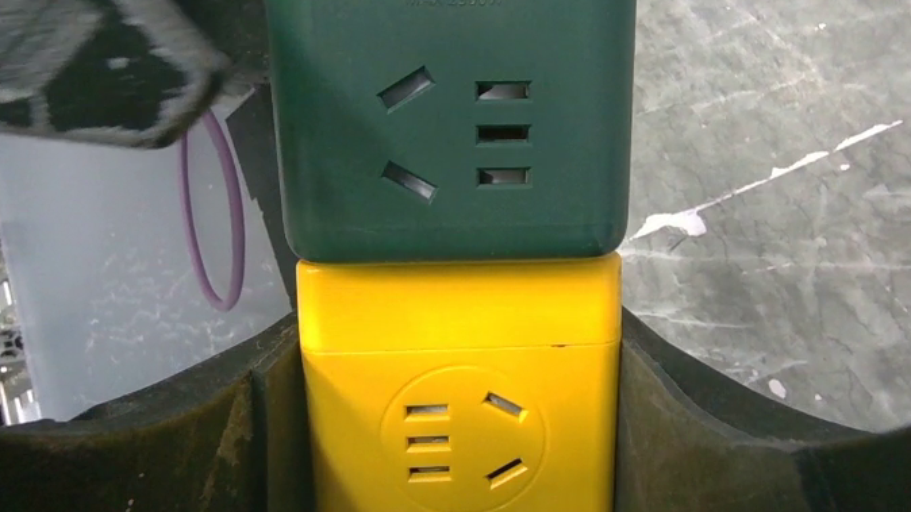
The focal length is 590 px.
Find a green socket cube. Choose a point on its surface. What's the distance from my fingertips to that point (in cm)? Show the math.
Where the fingertips would meet: at (470, 304), depth: about 14.9 cm
Green socket cube: at (452, 14), depth: about 8.6 cm
Ahead = object depth - fingertip depth = 8.6 - 14.9 = -6.3 cm
Right of the fingertips: about 0.0 cm
Down from the fingertips: about -5.1 cm
Total distance = sqrt(ahead^2 + right^2 + down^2) = sqrt((-6.3)^2 + 0.0^2 + (-5.1)^2) = 8.1 cm
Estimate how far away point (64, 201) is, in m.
0.546
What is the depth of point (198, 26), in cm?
14.9
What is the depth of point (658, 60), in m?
0.274
